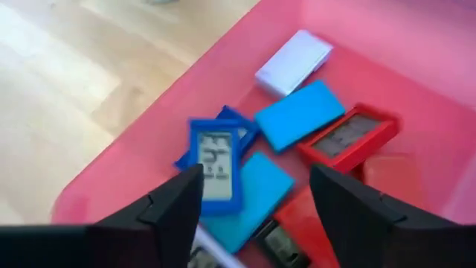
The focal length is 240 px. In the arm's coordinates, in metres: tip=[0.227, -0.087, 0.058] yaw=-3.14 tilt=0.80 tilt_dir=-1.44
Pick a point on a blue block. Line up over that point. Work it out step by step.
Blue block: pixel (309, 108)
Going straight down, the gripper lands at: (264, 195)
Gap right in the image ≈ 0.037 m
Gap up in the image ≈ 0.065 m
Image right, in the arm's axes = (cos(yaw), sin(yaw)) = (cos(-3.14), sin(-3.14)) = (-1.000, -0.002)
Image up, in the arm's axes = (-sin(yaw), cos(yaw)) = (0.002, -1.000)
Move = gap right × image right + gap up × image up = 0.037 × (-1.000, -0.002) + 0.065 × (0.002, -1.000) = (-0.037, -0.065) m
Goal = tip + move = (0.227, -0.087) + (-0.037, -0.065) = (0.190, -0.152) m
Distance to move = √((-0.037)² + (-0.065)²) = 0.075 m
Lined up before moving (within 0.02 m)? 0.075 ≥ 0.02, so no
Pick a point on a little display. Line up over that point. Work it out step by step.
Little display: pixel (343, 137)
Going straight down, the gripper lands at: (264, 195)
Gap right in the image ≈ 0.057 m
Gap up in the image ≈ 0.039 m
Image right, in the arm's axes = (cos(yaw), sin(yaw)) = (cos(-3.14), sin(-3.14)) = (-1.000, -0.002)
Image up, in the arm's axes = (-sin(yaw), cos(yaw)) = (0.002, -1.000)
Move = gap right × image right + gap up × image up = 0.057 × (-1.000, -0.002) + 0.039 × (0.002, -1.000) = (-0.057, -0.039) m
Goal = tip + move = (0.227, -0.087) + (-0.057, -0.039) = (0.170, -0.126) m
Distance to move = √((-0.057)² + (-0.039)²) = 0.069 m
Lined up before moving (within 0.02 m)? 0.069 ≥ 0.02, so no
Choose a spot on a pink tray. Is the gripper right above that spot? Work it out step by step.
Pink tray: pixel (400, 67)
Going straight down, the gripper lands at: (264, 195)
Gap right in the image ≈ 0.119 m
Gap up in the image ≈ 0.107 m
Image right, in the arm's axes = (cos(yaw), sin(yaw)) = (cos(-3.14), sin(-3.14)) = (-1.000, -0.002)
Image up, in the arm's axes = (-sin(yaw), cos(yaw)) = (0.002, -1.000)
Move = gap right × image right + gap up × image up = 0.119 × (-1.000, -0.002) + 0.107 × (0.002, -1.000) = (-0.119, -0.107) m
Goal = tip + move = (0.227, -0.087) + (-0.119, -0.107) = (0.108, -0.194) m
Distance to move = √((-0.119)² + (-0.107)²) = 0.160 m
Lined up (within 0.02 m)? 0.160 ≥ 0.02, so no
